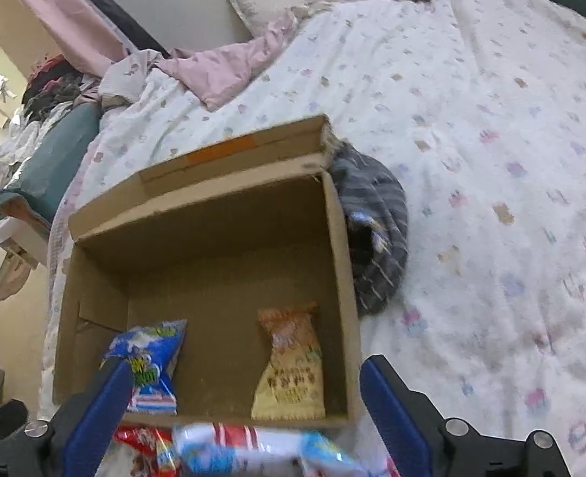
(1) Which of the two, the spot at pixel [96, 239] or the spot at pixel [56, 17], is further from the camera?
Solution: The farther one is the spot at pixel [56, 17].
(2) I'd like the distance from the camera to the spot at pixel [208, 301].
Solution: That's 341 mm.
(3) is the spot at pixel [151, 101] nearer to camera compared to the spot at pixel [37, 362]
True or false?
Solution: true
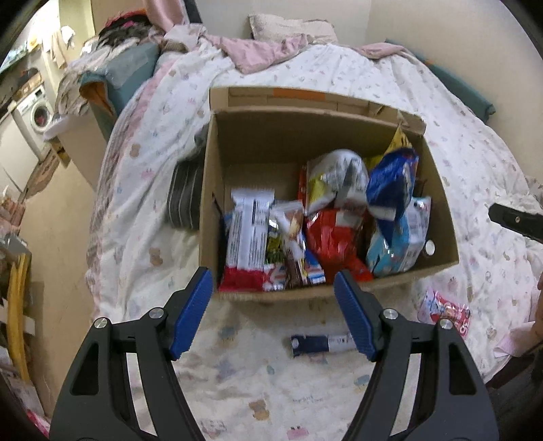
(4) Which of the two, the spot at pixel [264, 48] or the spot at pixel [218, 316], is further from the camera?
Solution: The farther one is the spot at pixel [264, 48].
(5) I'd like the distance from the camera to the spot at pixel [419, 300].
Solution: That's 219 mm.
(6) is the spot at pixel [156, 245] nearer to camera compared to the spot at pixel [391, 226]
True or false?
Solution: false
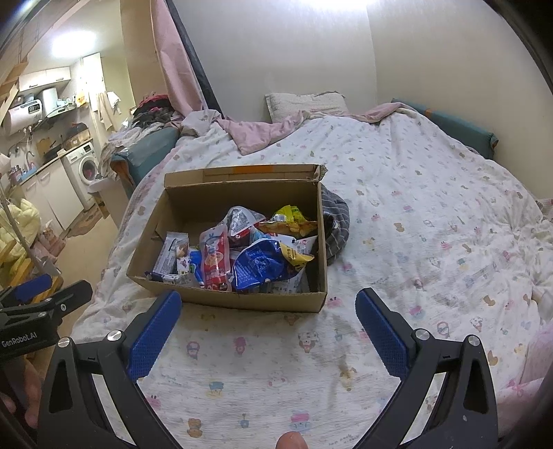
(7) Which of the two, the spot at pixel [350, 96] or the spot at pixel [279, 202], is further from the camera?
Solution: The farther one is the spot at pixel [350, 96].
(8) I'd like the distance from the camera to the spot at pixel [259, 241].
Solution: That's 250 mm.
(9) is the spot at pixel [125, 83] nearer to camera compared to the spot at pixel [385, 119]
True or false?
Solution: false
